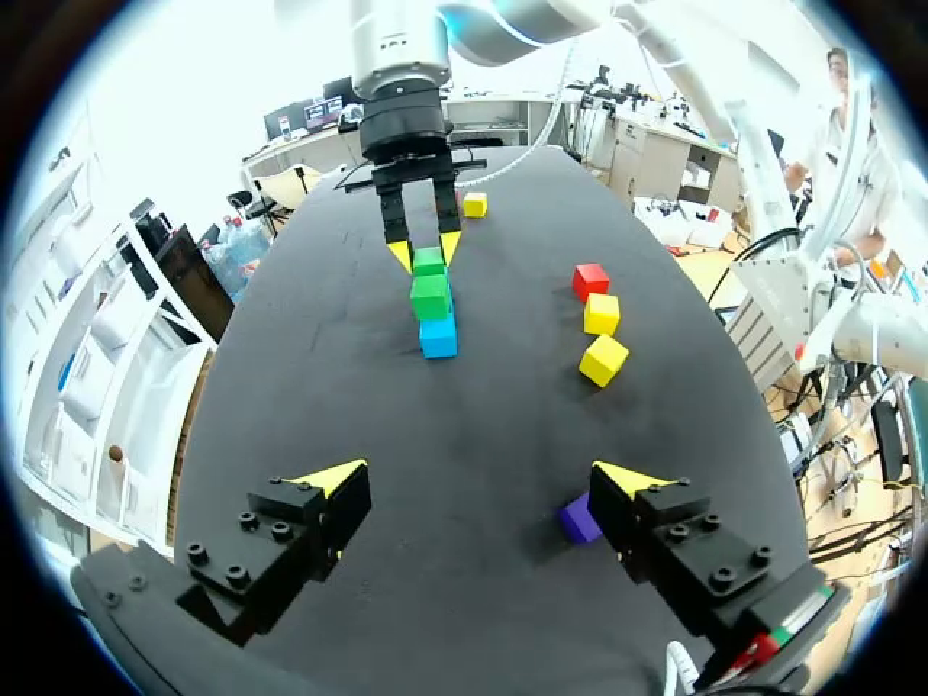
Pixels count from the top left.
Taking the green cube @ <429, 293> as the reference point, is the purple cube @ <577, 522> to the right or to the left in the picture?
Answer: right
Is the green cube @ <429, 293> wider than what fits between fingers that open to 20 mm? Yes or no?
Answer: yes
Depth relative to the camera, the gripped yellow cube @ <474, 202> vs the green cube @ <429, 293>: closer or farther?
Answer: farther
